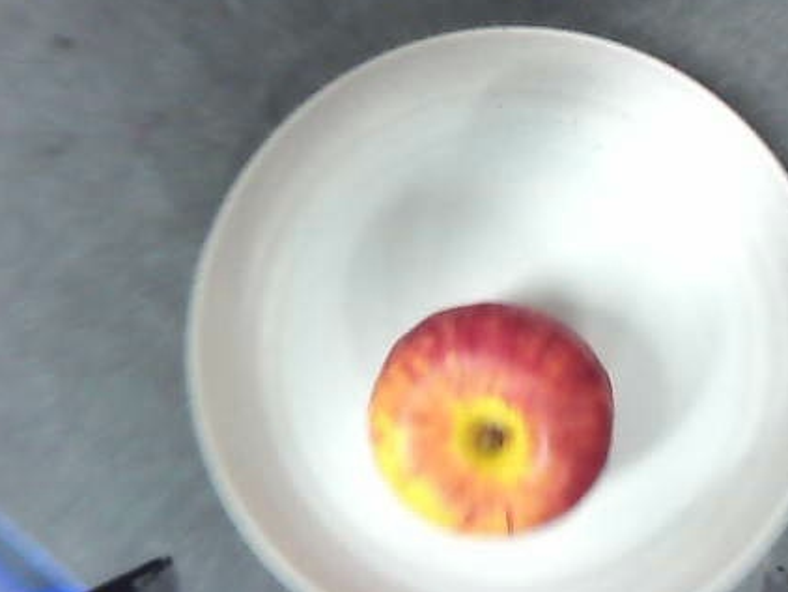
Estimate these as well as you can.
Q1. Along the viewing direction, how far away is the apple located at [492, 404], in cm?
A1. 22.2 centimetres.

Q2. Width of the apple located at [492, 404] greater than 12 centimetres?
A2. Nope.

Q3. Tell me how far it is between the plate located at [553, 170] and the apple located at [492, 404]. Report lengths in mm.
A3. 101 millimetres.

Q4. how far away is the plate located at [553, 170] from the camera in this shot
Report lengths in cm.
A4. 28.2 centimetres.

